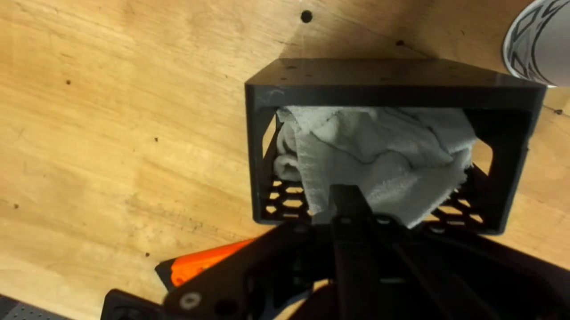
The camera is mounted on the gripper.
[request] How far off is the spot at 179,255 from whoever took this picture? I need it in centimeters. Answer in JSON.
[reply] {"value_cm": 36.9}
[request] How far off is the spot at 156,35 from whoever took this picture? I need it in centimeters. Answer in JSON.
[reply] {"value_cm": 27.9}
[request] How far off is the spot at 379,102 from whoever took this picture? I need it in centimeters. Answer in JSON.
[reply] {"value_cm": 15.1}
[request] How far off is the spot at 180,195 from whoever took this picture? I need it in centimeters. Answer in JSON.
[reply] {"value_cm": 33.8}
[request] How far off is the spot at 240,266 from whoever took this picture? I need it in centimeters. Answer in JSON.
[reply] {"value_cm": 9.9}
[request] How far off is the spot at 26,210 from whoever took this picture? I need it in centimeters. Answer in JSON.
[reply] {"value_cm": 36.6}
